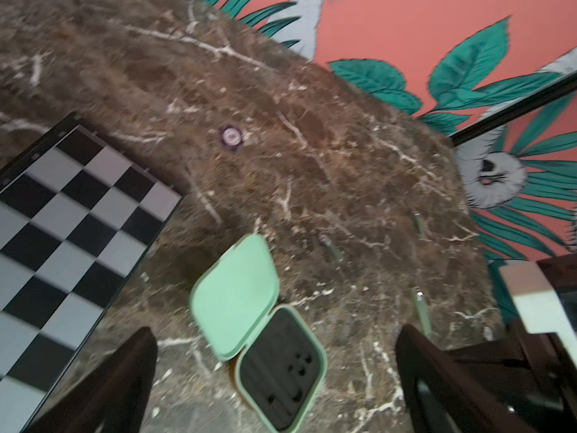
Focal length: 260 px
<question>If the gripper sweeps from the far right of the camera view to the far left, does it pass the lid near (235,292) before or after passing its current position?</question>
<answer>after</answer>
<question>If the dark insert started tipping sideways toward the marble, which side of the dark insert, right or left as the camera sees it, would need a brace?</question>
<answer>left</answer>
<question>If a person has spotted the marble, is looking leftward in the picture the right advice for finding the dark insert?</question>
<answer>no</answer>
